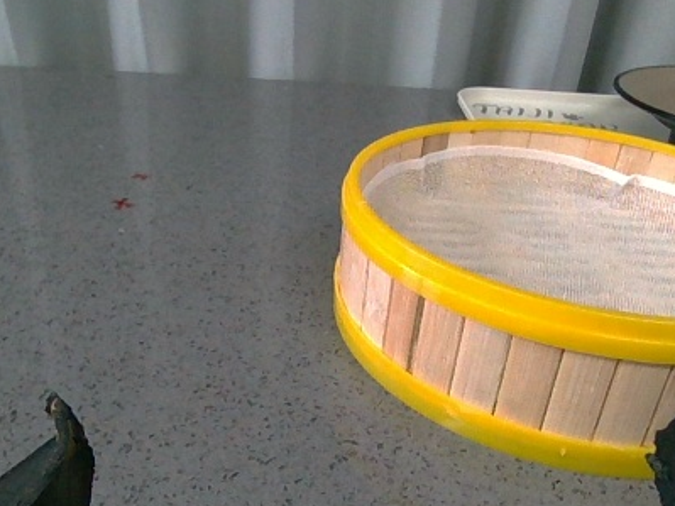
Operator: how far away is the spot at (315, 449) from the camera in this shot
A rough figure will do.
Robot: 25 cm
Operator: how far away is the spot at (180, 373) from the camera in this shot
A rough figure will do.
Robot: 28 cm
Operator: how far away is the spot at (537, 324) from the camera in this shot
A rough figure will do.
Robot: 23 cm
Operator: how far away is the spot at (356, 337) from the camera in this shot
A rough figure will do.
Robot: 30 cm
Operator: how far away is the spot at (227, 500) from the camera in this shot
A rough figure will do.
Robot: 22 cm
